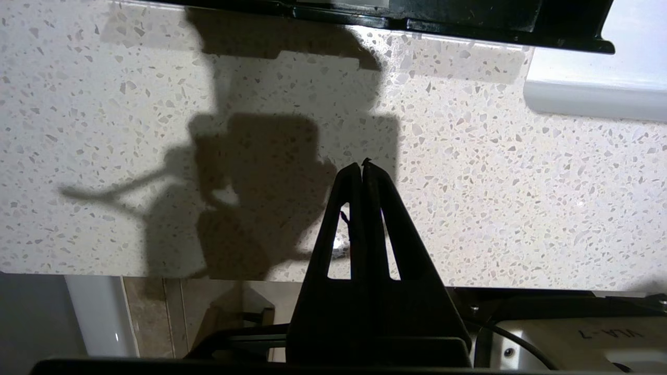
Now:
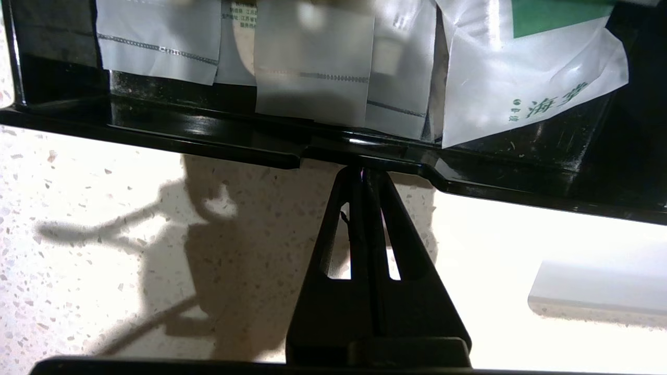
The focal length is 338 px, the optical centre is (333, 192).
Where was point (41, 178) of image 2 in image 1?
out of view
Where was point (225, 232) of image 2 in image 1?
[222, 15]
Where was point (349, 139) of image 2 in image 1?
out of view
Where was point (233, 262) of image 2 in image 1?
[231, 53]
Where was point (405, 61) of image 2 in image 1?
out of view
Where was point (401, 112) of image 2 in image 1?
out of view
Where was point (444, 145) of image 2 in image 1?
out of view
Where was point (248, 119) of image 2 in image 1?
out of view
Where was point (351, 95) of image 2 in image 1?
out of view
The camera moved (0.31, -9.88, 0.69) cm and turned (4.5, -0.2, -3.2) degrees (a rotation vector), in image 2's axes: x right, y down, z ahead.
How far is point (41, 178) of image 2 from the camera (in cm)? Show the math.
Same point in image 1: out of view, so can't triangulate
Depth: about 15.4 cm
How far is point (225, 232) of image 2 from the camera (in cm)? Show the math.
Same point in image 1: (222, 15)
Lens distortion: small
With the camera's turn undone = (222, 15) rotated by (-4.5, 0.2, 3.2) degrees = (236, 42)
Parallax in y = 42 - 232 = -190 px
Pixels from centre = 42 - 192 = -150 px
Depth = (focal length * move down - pixels from centre * move ahead) / parallax = (338 * (-9.88) - (-150) * 0.69) / (-190) = (-3339.44 - (-103.5)) / (-190) = -3235.94 / (-190) = 17.0 cm
